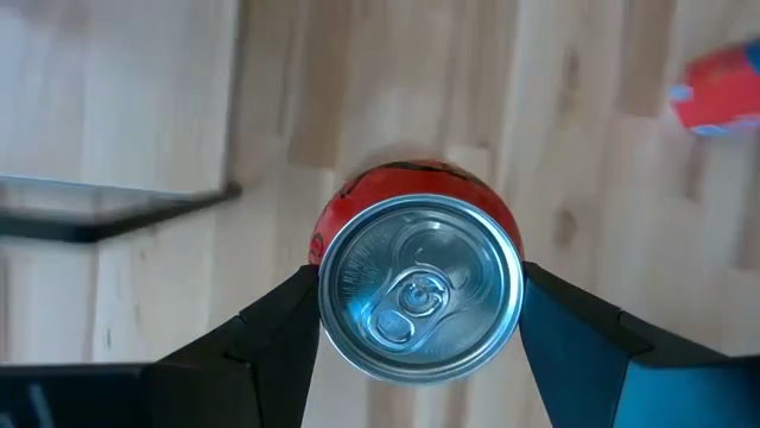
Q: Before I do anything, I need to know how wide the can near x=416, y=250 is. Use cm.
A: 4.8
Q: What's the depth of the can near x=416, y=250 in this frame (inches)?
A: 3.5
